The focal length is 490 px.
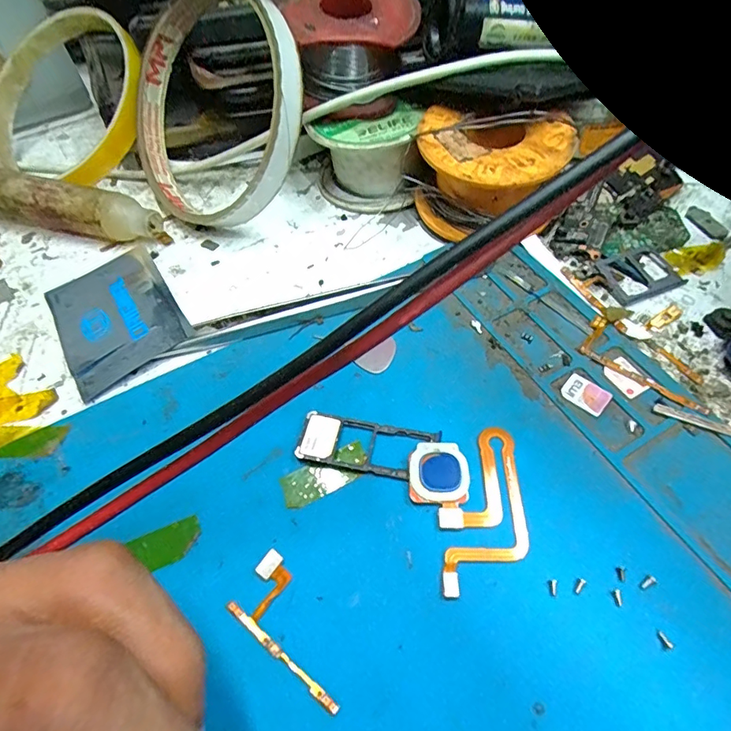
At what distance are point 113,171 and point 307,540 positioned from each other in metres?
0.183

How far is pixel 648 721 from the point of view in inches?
3.82

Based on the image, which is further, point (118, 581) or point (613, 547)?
point (613, 547)

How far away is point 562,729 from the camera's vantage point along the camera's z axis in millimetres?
98

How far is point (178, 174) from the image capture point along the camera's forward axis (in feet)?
0.704

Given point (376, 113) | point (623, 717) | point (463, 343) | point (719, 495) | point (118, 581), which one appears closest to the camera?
point (118, 581)

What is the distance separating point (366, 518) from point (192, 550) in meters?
0.044

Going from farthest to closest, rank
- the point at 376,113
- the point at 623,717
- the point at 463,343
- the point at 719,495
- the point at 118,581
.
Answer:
the point at 376,113 → the point at 463,343 → the point at 719,495 → the point at 623,717 → the point at 118,581

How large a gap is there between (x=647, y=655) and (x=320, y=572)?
74 mm

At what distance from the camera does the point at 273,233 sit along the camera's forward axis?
0.192 metres

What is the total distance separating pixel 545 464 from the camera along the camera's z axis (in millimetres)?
129

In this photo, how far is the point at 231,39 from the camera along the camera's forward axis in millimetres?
187

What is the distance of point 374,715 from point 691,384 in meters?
0.122

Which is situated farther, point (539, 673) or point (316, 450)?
point (316, 450)

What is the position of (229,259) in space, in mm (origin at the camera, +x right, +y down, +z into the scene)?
(-52, -41, 188)

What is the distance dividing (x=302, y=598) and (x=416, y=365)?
0.236 feet

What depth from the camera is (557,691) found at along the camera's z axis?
0.101m

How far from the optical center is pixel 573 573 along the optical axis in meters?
0.113

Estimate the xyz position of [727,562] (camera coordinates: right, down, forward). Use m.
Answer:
(0.085, 0.046, 0.112)

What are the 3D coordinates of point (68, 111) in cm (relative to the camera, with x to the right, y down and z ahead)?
(-16.4, -14.1, 27.2)

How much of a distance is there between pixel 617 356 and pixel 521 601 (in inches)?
3.06

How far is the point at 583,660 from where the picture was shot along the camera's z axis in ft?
0.341
